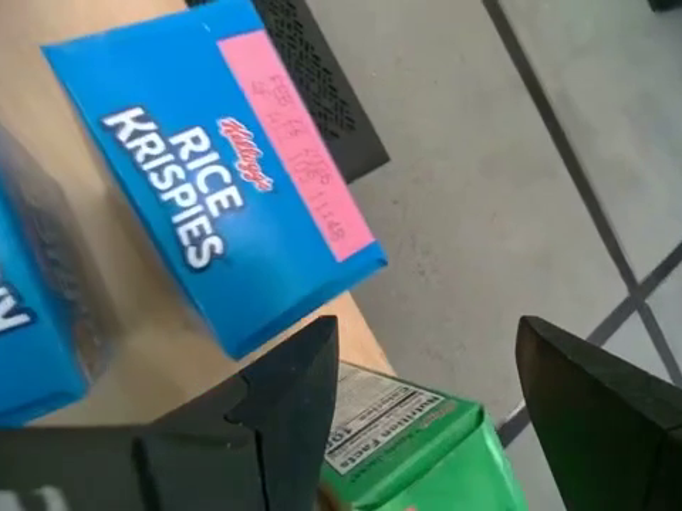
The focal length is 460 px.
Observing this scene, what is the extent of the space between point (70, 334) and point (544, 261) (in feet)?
5.354

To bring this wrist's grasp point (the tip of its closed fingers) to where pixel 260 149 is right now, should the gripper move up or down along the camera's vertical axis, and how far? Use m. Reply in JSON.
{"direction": "up", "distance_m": 0.042}

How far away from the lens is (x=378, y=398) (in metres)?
0.153

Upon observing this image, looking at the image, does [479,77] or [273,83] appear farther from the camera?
[479,77]

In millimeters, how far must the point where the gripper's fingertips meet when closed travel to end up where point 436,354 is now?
1301

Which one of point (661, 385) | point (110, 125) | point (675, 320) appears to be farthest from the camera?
point (675, 320)

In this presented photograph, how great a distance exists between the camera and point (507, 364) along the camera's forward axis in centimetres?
143.5

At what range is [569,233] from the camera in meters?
1.591

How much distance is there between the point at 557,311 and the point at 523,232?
1.005ft

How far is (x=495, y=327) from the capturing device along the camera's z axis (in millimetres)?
1435

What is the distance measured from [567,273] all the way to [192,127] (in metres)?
1.696

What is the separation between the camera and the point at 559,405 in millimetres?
80

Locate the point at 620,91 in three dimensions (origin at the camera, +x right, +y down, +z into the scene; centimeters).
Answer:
(113.9, -67.1, 176.4)

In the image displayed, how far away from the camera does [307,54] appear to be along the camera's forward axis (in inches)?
25.75

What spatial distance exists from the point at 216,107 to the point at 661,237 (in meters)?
2.150

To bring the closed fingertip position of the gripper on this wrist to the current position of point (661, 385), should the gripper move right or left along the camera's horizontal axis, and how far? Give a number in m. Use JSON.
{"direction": "right", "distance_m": 0.028}

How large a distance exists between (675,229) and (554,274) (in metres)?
0.742

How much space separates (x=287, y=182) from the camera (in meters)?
0.103

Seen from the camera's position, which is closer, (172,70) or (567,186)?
(172,70)

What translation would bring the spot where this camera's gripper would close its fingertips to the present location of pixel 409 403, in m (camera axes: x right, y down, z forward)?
(0.000, 0.026, 0.030)

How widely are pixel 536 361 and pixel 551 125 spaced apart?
69.50 inches

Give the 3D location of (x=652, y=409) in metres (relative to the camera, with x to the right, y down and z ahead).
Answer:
(0.043, 0.021, 0.059)

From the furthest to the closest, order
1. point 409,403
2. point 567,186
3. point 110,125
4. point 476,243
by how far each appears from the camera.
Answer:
point 567,186, point 476,243, point 409,403, point 110,125

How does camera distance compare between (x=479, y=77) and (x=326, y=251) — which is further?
(x=479, y=77)

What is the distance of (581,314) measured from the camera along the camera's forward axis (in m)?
1.572

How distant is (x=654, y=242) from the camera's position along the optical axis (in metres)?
1.754

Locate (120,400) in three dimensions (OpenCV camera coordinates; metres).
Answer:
(-0.090, 0.060, 0.196)
